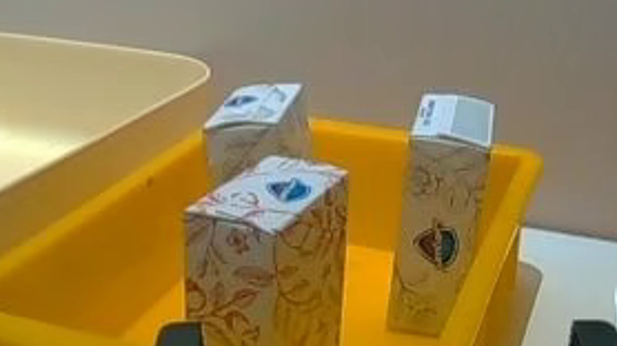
Q1. Is the small white carton located at (451, 136) more than 60 mm in width? (Y/N)
A1. N.

Q2. Give me the depth of the small white carton located at (451, 136). [millimeters]
A2. 371 mm.

Q3. Can you estimate how long the small white carton located at (451, 136) is, in millimeters?
A3. 112 mm.

